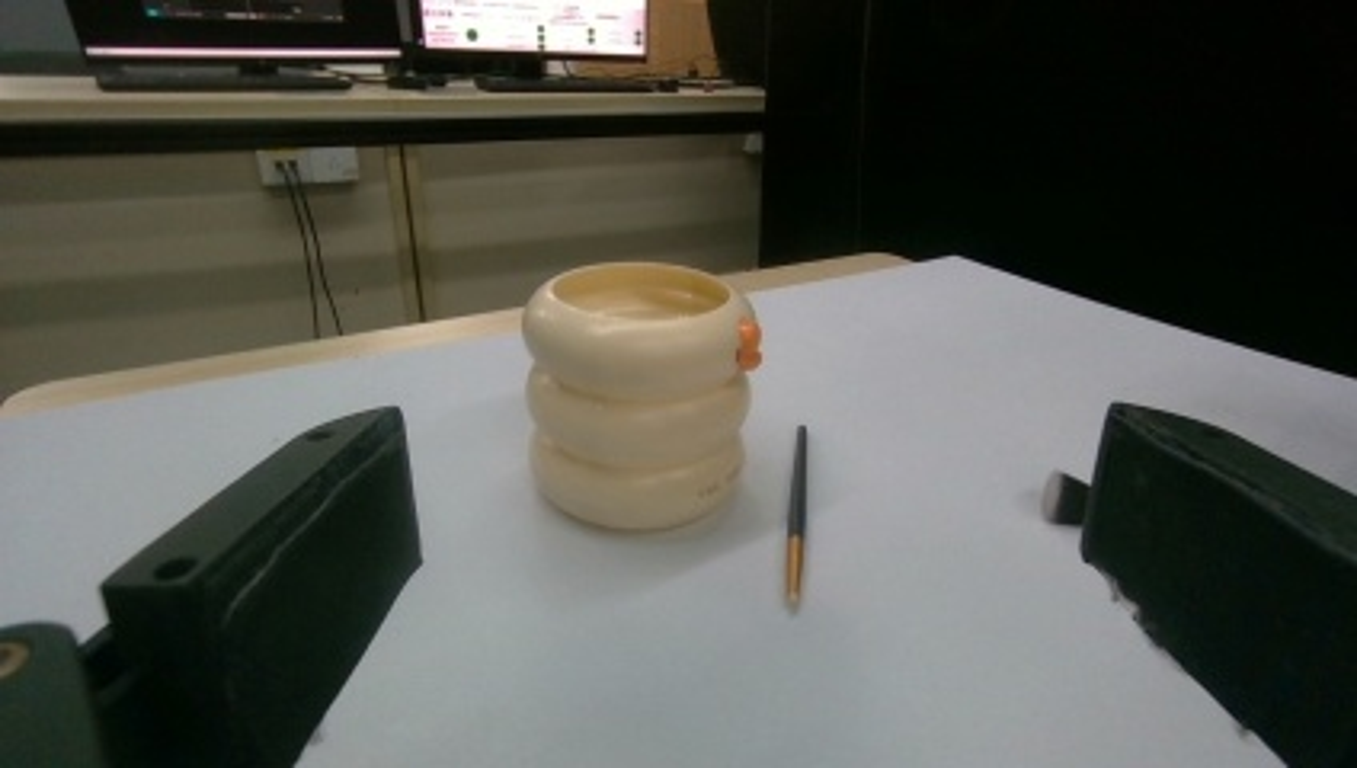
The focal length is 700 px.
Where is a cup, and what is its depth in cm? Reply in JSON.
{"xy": [638, 395], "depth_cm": 27.5}
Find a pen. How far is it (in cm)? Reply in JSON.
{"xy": [795, 510], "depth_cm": 32.3}
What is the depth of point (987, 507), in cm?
34.1
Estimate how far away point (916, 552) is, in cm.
30.7
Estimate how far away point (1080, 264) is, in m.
1.21
